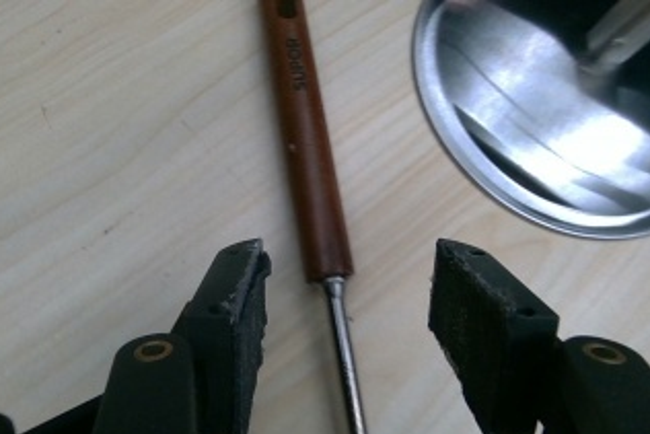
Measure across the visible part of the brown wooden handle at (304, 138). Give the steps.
Real size ≈ 1.5 cm
Edges: (285, 141), (325, 135)
Apparent size = √((325 - 285)² + (141 - 135)²) = 40 px
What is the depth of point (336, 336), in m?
0.154
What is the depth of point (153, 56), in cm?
17.3
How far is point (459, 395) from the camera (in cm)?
15.8
